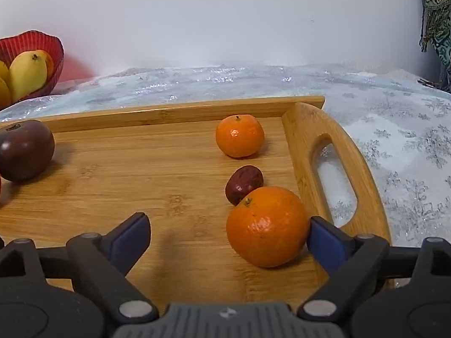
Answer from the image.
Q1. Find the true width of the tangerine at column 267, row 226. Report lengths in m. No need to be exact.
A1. 0.04 m

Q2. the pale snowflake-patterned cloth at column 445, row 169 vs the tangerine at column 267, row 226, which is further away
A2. the pale snowflake-patterned cloth

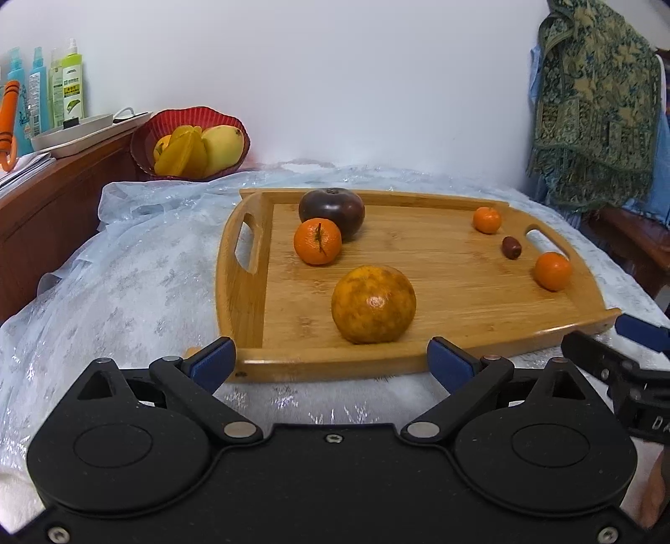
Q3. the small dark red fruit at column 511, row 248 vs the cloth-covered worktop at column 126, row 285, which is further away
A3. the small dark red fruit

